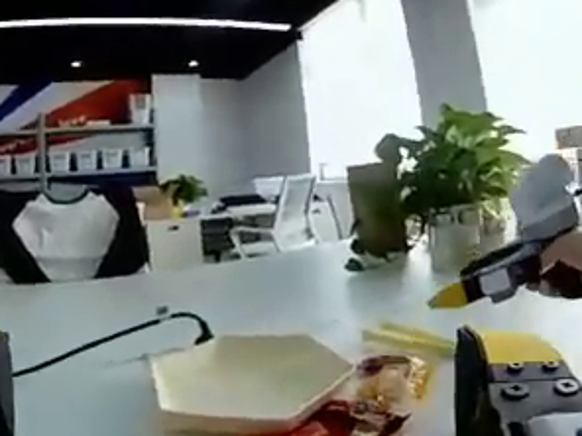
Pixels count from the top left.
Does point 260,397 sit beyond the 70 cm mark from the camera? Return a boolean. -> false
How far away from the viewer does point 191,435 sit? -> I'd say 33.7 cm.
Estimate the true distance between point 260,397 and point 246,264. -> Around 74.7 cm.
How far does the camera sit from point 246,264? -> 114.6 cm from the camera.
